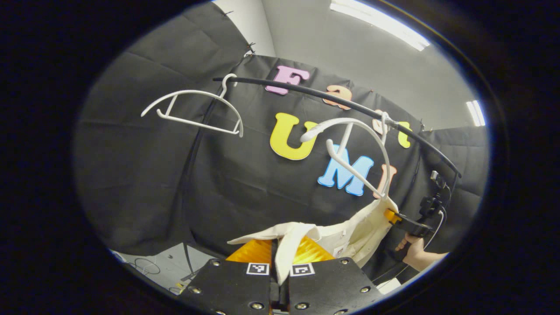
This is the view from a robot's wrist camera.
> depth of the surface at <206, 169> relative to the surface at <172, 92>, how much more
29.2 centimetres
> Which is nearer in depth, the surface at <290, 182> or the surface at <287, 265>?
the surface at <287, 265>
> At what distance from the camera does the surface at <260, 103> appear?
86.4 centimetres
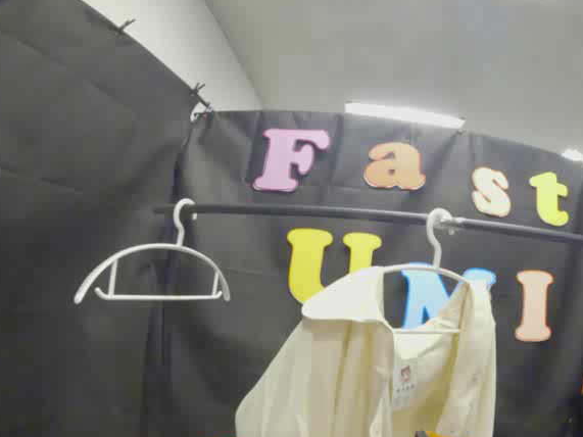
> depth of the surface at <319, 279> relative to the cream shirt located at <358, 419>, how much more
86.9 centimetres
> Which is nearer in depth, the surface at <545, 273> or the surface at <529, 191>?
the surface at <545, 273>
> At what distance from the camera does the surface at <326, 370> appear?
33.3 centimetres
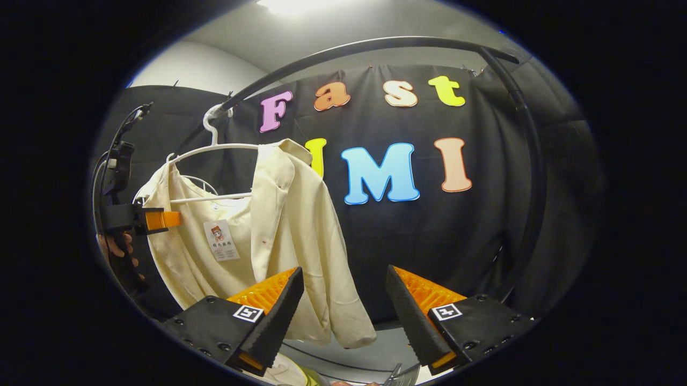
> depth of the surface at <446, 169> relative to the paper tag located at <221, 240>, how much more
45.4 centimetres
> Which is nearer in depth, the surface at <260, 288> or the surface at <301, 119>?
the surface at <260, 288>
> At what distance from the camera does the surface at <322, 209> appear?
28.6 centimetres
